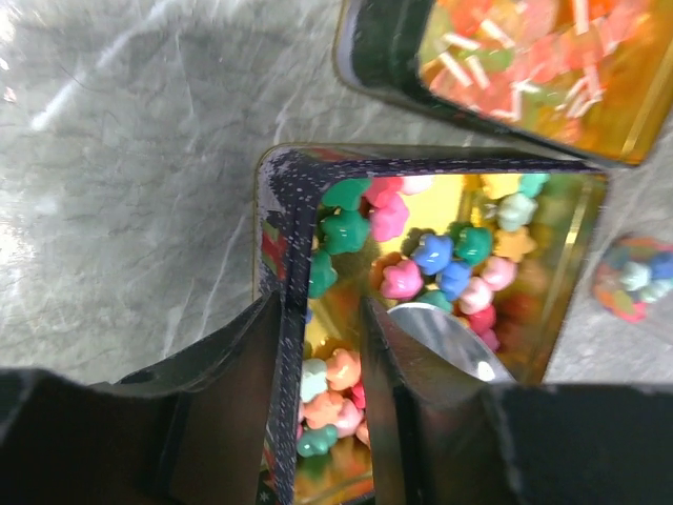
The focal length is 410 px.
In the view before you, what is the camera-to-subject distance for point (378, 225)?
194 mm

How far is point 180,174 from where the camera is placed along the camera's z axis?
16.0 cm

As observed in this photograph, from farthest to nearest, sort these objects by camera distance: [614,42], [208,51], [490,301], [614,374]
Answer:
[614,374], [490,301], [614,42], [208,51]

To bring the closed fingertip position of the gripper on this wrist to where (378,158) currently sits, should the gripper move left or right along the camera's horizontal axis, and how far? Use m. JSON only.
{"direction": "right", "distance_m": 0.021}

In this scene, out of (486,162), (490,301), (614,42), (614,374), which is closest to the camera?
(486,162)

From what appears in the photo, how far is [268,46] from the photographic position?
0.158 meters

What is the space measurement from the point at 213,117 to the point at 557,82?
181mm

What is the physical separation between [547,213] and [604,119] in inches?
2.45

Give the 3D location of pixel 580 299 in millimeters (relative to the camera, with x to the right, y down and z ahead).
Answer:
(213, 38, 354)

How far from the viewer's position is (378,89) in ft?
0.558

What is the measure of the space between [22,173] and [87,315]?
59 millimetres

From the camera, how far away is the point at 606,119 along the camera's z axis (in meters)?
0.236

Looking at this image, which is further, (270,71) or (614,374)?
(614,374)

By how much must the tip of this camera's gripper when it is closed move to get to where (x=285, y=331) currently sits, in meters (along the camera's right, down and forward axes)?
(-0.013, 0.011, 0.004)

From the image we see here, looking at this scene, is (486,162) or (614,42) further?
(614,42)

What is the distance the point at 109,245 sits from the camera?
0.158 metres

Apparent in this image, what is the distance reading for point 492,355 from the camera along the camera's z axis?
0.206 m

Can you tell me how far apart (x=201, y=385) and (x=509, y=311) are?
0.248m

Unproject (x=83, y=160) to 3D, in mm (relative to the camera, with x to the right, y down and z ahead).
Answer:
(-88, -33, 143)

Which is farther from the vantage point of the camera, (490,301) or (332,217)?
(490,301)

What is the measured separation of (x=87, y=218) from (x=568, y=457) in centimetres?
16.5

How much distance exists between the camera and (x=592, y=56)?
220 mm

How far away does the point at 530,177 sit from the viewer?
23.1 centimetres

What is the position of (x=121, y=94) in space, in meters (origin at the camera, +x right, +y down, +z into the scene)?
(-0.074, -0.056, 0.141)

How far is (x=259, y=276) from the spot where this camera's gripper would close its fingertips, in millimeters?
49

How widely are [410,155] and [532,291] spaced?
0.489ft

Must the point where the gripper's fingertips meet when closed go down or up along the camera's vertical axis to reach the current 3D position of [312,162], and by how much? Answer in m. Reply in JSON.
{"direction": "up", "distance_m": 0.050}
